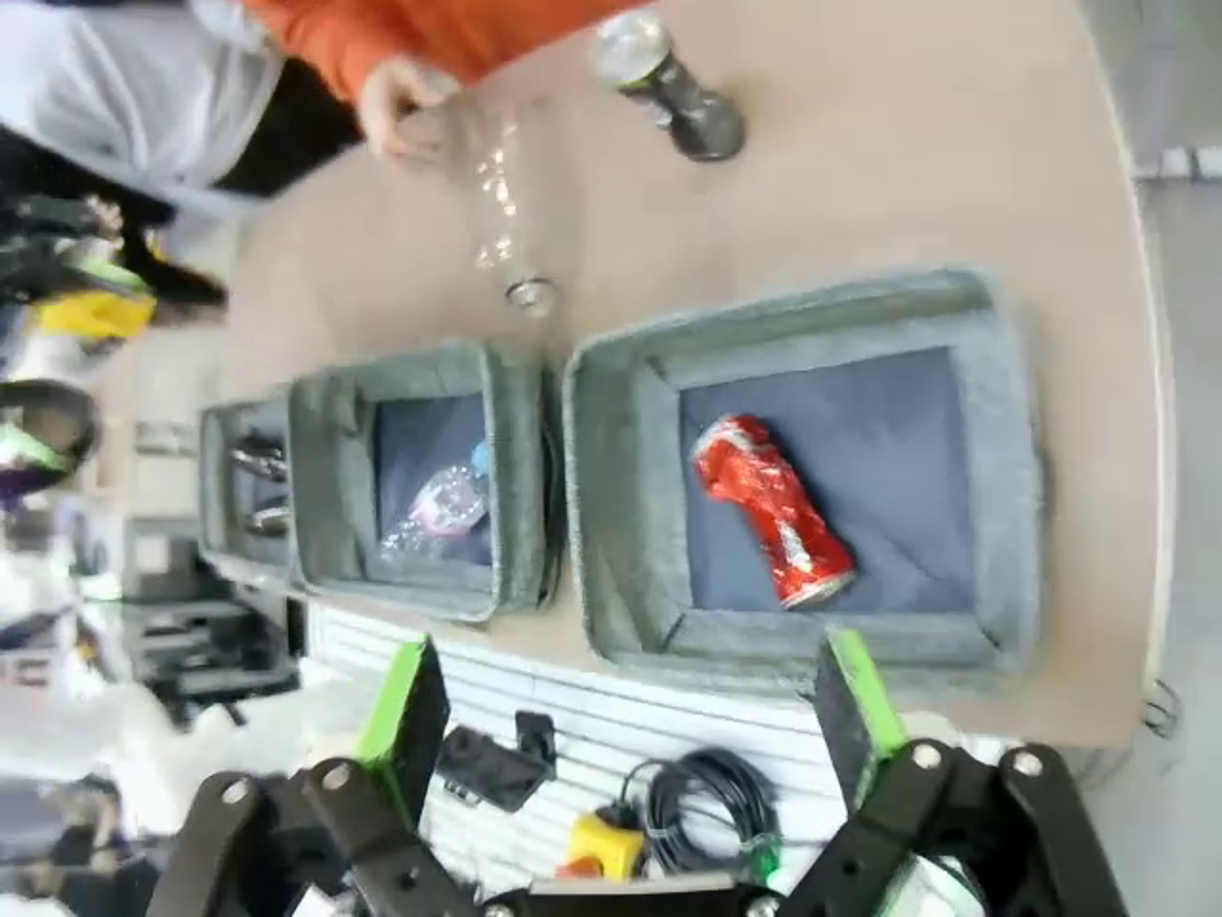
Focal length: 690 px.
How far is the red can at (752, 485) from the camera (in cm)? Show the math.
Real size ≈ 13.1 cm
Edge pixels: (712, 425), (827, 596)
Apparent size = √((827 - 712)² + (596 - 425)²) = 206 px
Depth = focal length · real size / apparent size = 690 · 13.1 / 206 = 43.9 cm
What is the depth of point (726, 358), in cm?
47.2
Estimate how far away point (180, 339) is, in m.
1.918
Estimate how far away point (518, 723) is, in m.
0.741
